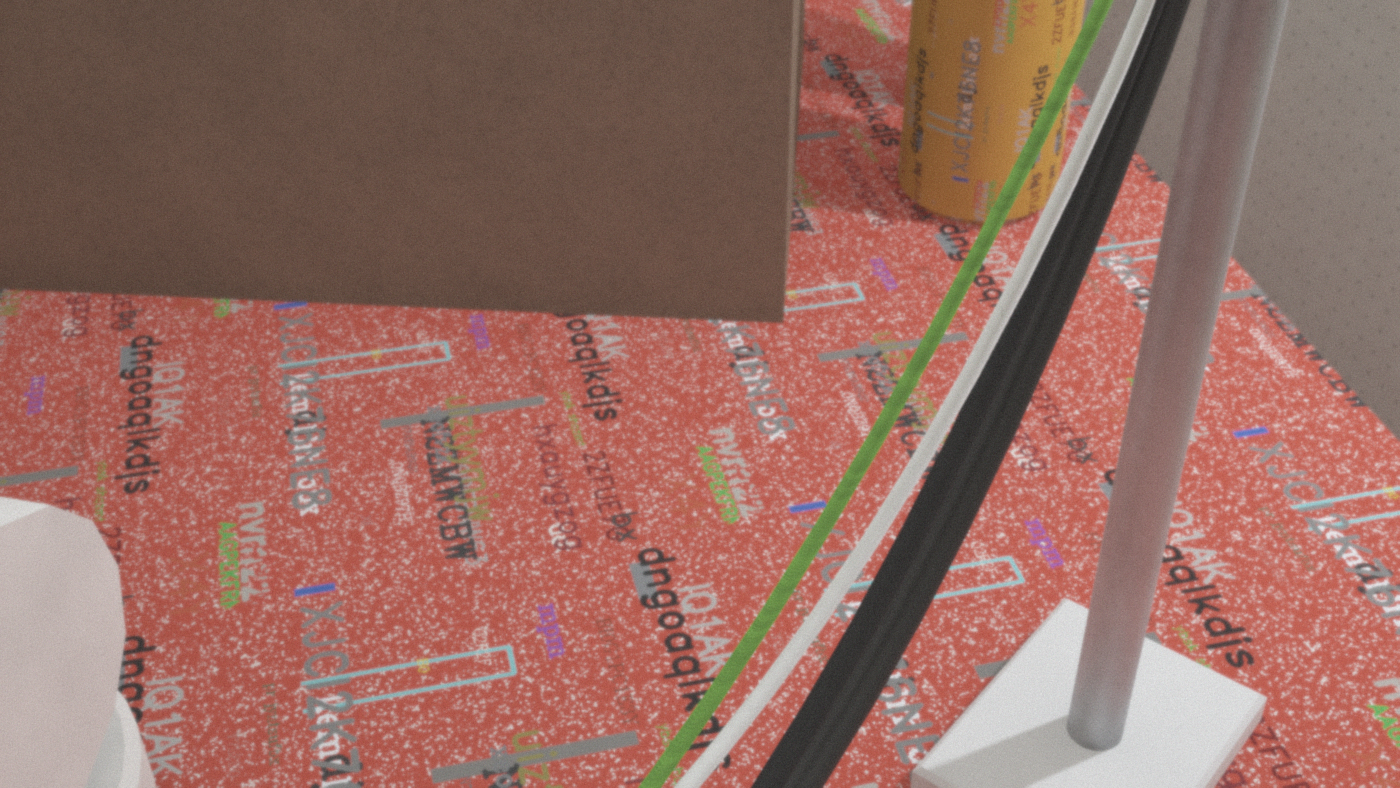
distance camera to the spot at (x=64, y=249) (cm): 74.9
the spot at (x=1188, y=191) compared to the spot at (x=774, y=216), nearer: spot at (x=1188, y=191)
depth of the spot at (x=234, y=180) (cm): 71.9
